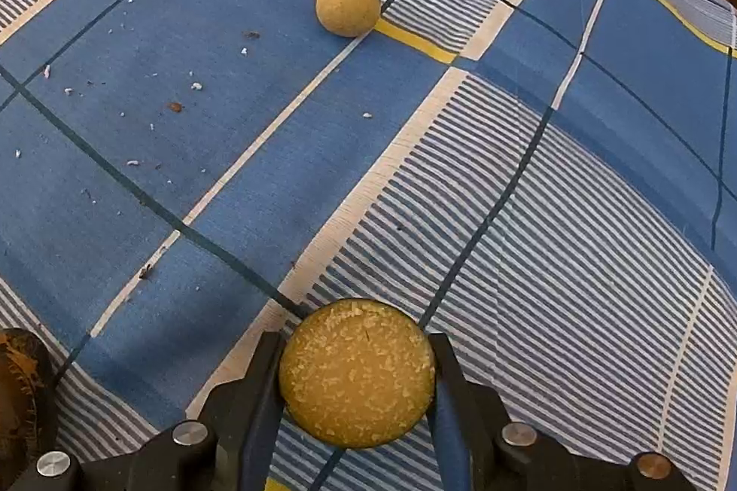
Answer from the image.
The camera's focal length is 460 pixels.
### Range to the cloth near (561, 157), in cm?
About 15.7 cm from the camera.

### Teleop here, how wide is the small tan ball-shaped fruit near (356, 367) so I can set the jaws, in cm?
Somewhere near 3.5 cm.

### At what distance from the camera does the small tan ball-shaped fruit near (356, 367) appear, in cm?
Somewhere near 9.8 cm.

